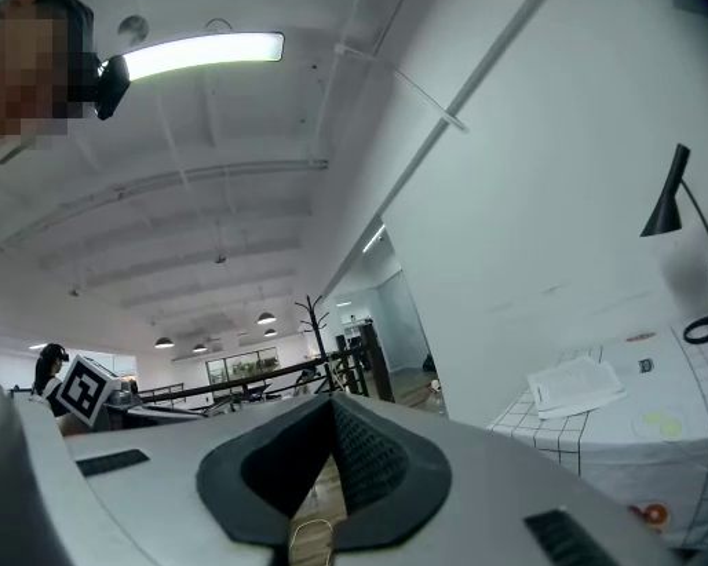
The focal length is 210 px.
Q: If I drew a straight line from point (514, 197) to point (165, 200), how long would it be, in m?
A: 3.823 meters
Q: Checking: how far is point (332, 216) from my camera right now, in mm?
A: 2875 millimeters
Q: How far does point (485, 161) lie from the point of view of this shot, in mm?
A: 956 millimeters
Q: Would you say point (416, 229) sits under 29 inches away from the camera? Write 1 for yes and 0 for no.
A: 0
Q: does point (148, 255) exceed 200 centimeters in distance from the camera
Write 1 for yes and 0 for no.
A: 1
